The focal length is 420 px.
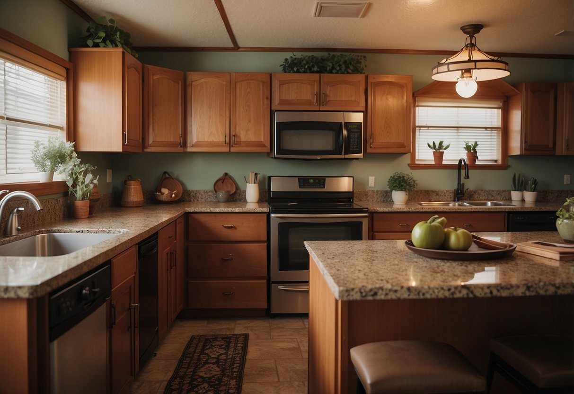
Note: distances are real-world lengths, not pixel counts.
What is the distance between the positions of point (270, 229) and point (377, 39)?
73.4 inches

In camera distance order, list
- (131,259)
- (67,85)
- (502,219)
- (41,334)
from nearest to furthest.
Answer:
(41,334) → (131,259) → (67,85) → (502,219)

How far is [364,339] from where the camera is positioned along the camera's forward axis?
1519 millimetres

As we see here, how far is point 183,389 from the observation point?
86.7 inches

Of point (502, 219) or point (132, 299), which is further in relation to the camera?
point (502, 219)

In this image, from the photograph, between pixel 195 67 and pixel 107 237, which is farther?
pixel 195 67

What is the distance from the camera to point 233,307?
10.9 feet

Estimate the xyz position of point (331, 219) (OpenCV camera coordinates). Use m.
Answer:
(0.35, 0.17, 3.29)

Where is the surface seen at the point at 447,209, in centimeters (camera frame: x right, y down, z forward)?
(131, 10, 340)

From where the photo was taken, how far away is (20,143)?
7.93 ft

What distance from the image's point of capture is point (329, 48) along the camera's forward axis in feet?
12.5

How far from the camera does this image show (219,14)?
303 centimetres

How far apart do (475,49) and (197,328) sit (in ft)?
9.11

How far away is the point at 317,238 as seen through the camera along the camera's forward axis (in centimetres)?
330

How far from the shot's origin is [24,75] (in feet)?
7.98

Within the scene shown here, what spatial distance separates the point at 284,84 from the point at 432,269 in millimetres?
2564

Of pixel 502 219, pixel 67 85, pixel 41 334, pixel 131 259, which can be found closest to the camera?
pixel 41 334

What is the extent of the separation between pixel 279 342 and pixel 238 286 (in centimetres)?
62

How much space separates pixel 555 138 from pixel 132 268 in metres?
3.81

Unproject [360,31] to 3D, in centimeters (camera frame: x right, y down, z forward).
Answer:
(60, -134, 338)

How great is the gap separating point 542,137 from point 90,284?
394 cm

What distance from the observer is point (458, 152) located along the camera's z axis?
4.10m

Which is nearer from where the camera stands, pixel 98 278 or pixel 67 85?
pixel 98 278
